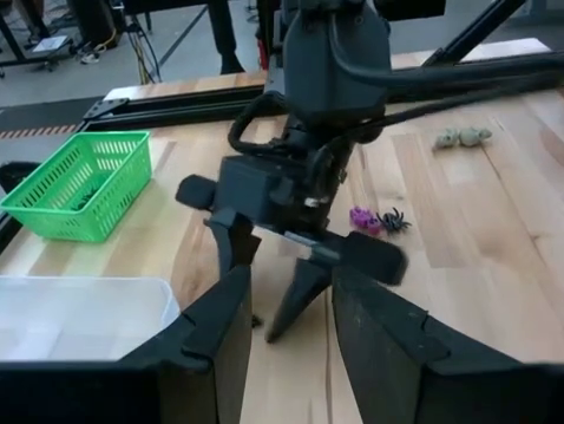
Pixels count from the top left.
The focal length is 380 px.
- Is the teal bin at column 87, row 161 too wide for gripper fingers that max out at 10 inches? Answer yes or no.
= no
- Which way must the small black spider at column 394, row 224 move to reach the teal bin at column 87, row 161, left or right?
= left
